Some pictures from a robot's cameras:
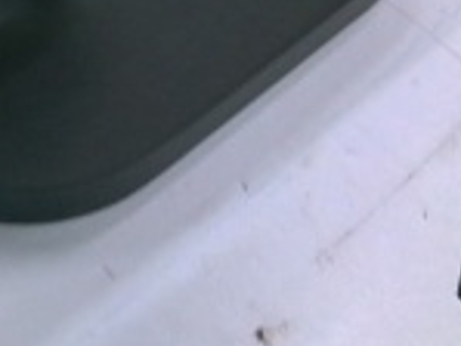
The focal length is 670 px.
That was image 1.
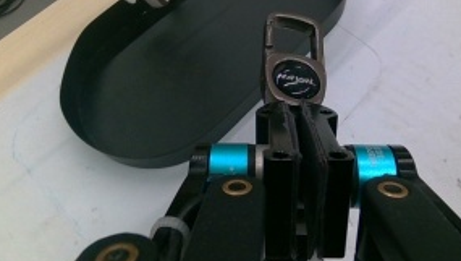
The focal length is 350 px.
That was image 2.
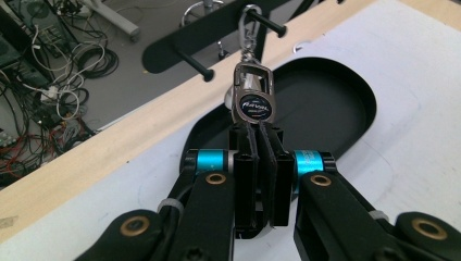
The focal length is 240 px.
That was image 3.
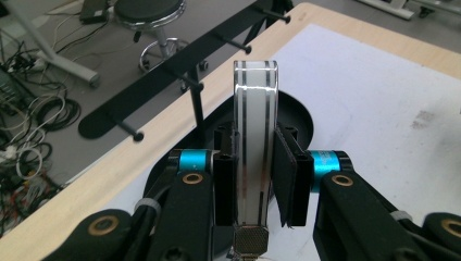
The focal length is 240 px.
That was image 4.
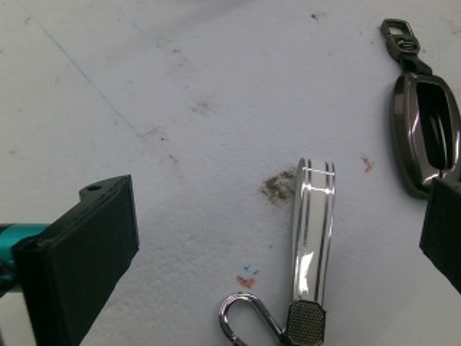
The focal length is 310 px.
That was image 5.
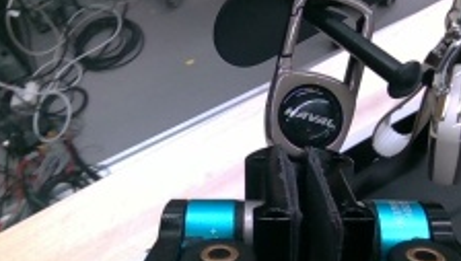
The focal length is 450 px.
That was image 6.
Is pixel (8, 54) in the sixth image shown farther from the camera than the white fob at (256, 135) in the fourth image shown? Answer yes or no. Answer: Yes.
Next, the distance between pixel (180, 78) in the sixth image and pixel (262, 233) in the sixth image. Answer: 47.9 inches.
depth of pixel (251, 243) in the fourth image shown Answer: 4.1 inches.
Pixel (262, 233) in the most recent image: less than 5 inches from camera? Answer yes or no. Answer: Yes.
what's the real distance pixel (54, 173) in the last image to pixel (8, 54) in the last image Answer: 16.1 inches.
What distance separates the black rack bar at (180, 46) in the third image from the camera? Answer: 6.6 inches.
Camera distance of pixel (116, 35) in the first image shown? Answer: 11.4 inches.
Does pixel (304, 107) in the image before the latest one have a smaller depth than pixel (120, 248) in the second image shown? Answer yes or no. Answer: No.
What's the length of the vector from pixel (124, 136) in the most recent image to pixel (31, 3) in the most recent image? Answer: 21.6 inches.
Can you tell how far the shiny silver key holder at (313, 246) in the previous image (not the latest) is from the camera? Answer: 5.6 inches.
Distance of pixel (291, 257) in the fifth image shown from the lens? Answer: 6.1 inches.
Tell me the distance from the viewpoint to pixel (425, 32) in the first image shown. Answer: 13.2 inches.
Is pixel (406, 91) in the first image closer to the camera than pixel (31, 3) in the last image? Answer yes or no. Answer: Yes.
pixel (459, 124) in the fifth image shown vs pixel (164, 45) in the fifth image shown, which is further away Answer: Pixel (164, 45) in the fifth image shown.
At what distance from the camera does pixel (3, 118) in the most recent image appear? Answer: 49.4 inches.
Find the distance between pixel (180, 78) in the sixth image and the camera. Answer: 50.2 inches.
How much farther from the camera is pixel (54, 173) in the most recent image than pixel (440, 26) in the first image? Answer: 31.6 inches.
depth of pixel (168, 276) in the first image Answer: 9.7 inches.
